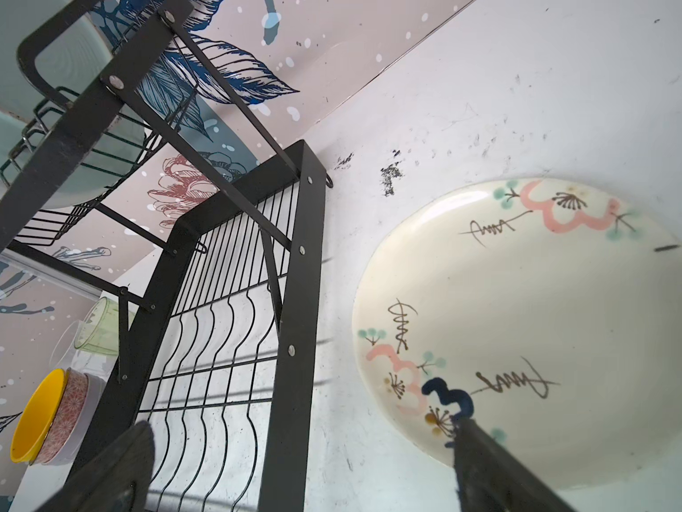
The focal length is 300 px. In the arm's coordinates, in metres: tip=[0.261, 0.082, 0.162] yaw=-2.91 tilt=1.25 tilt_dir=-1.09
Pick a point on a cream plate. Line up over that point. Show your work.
Cream plate: pixel (536, 324)
Where the gripper would land: (449, 480)
Error right in the image ~ 0.079 m
Error up in the image ~ 0.070 m
Image right, in the arm's axes = (cos(yaw), sin(yaw)) = (cos(-2.91), sin(-2.91)) = (-0.973, -0.230)
Image up, in the arm's axes = (-sin(yaw), cos(yaw)) = (0.230, -0.973)
Move = error right * image right + error up * image up = 0.079 * (-0.973, -0.230) + 0.070 * (0.230, -0.973) = (-0.061, -0.086) m
Goal = tip + move = (0.261, 0.082) + (-0.061, -0.086) = (0.200, -0.004) m
Length of the move = sqrt((-0.061)**2 + (-0.086)**2) = 0.105 m
Lined up to begin with (within 0.02 m)? 0.105 >= 0.02, so no
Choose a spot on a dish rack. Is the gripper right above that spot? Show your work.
Dish rack: pixel (295, 286)
Where the gripper would land: (449, 480)
Error right in the image ~ -0.071 m
Error up in the image ~ 0.134 m
Image right, in the arm's axes = (cos(yaw), sin(yaw)) = (cos(-2.91), sin(-2.91)) = (-0.973, -0.230)
Image up, in the arm's axes = (-sin(yaw), cos(yaw)) = (0.230, -0.973)
Move = error right * image right + error up * image up = -0.071 * (-0.973, -0.230) + 0.134 * (0.230, -0.973) = (0.100, -0.114) m
Goal = tip + move = (0.261, 0.082) + (0.100, -0.114) = (0.361, -0.032) m
Length of the move = sqrt(0.100**2 + (-0.114)**2) = 0.152 m
Lined up (within 0.02 m)? 0.152 >= 0.02, so no
